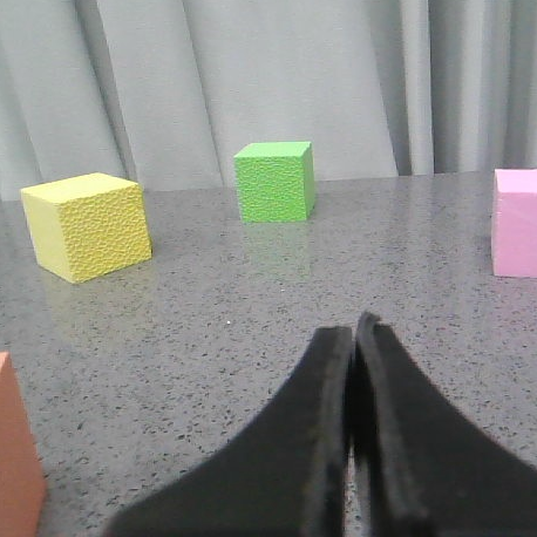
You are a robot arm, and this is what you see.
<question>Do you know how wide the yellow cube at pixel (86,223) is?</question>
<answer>0.082 meters</answer>
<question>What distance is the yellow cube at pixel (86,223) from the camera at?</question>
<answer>0.399 meters</answer>
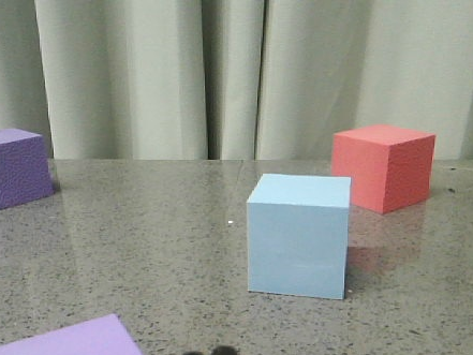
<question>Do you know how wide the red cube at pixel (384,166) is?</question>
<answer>0.085 meters</answer>
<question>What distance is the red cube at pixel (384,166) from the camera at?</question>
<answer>0.436 meters</answer>
